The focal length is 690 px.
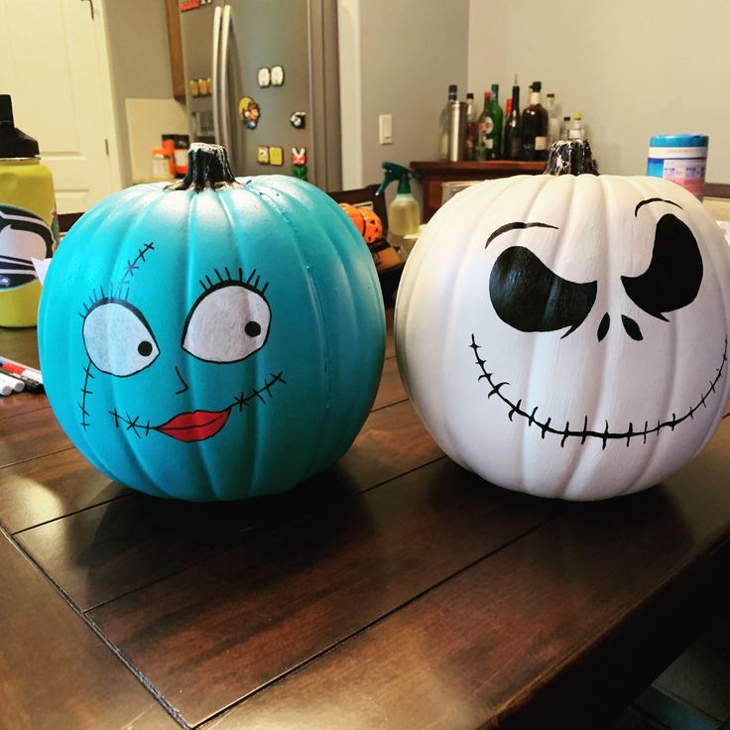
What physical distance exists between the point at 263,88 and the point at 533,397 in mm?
3056

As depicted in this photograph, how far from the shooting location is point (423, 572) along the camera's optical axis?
1.65ft

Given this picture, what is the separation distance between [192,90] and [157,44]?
3.08ft

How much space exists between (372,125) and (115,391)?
2.84 metres

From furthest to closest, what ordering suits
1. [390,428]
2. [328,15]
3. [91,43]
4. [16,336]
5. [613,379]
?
[91,43]
[328,15]
[16,336]
[390,428]
[613,379]

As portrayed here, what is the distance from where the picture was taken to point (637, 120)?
2.94m

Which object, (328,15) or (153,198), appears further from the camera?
(328,15)

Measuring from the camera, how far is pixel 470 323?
0.53 meters

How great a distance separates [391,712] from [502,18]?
3533 millimetres

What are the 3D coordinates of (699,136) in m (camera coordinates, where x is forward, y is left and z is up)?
(1.12, -0.55, 0.37)

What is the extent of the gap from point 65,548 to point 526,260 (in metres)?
0.42

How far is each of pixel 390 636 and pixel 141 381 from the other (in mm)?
253

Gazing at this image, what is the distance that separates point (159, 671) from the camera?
1.34ft

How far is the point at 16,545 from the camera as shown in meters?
0.55

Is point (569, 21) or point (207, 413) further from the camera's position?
point (569, 21)

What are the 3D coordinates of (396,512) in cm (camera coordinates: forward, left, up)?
(58, -3, -12)

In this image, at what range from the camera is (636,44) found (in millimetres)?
2885

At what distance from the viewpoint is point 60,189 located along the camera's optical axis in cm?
409

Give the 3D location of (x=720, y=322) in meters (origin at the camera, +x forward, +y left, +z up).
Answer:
(0.53, -0.27, 0.03)

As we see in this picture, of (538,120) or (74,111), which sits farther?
(74,111)

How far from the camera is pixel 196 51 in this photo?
353 centimetres

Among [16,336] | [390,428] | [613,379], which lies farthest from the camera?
[16,336]

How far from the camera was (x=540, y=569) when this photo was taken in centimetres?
51
